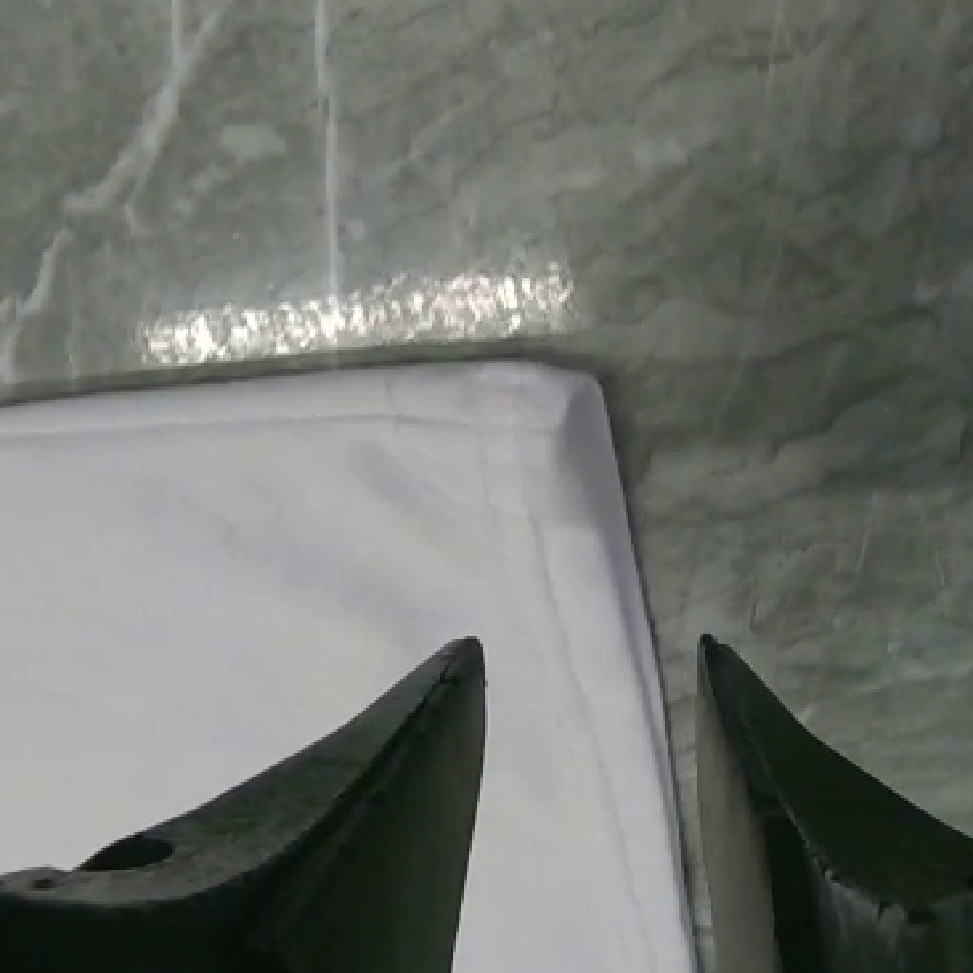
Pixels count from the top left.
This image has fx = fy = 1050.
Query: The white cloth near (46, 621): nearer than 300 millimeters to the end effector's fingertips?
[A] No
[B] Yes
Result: B
